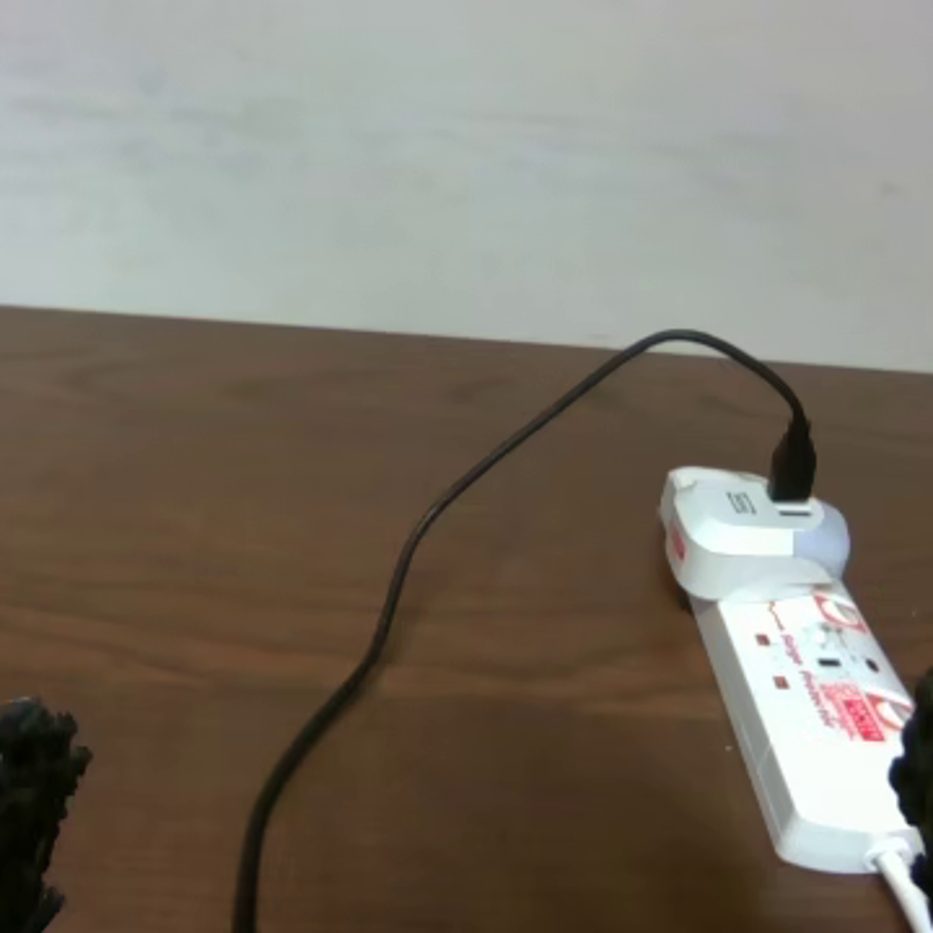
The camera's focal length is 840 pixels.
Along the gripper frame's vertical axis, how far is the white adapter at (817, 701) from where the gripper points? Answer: Down 12.4 centimeters.
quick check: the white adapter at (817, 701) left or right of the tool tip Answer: Right.
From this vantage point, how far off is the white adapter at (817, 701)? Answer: 28.9 centimeters.
